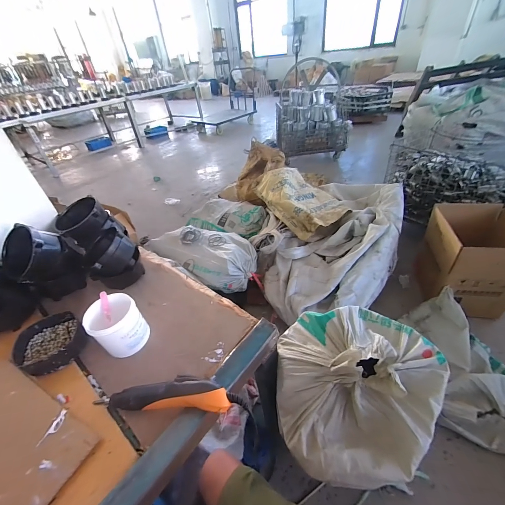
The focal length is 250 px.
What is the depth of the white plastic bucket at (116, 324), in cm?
53.6
